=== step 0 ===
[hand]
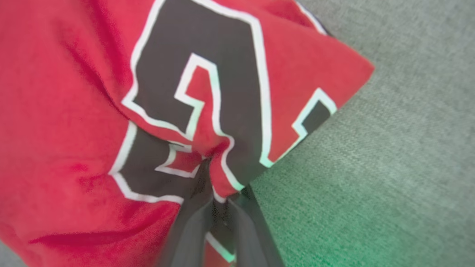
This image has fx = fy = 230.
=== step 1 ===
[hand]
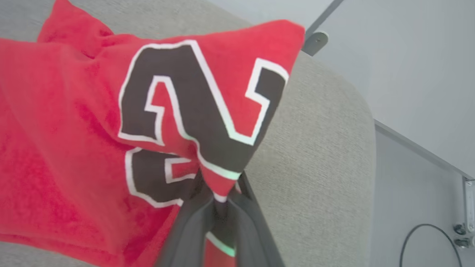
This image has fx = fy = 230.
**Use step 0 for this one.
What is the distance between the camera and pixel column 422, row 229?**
Pixel column 422, row 229 sits about 8.6 centimetres away.

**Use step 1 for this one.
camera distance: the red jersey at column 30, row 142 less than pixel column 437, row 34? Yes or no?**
yes

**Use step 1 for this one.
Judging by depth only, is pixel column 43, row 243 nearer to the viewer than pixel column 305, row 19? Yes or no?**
yes

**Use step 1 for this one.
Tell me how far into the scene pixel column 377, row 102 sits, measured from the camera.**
I'd estimate 70.6 centimetres.

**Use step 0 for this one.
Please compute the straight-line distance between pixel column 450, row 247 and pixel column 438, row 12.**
9.0 centimetres

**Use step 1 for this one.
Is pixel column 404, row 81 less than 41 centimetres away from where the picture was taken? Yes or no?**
no

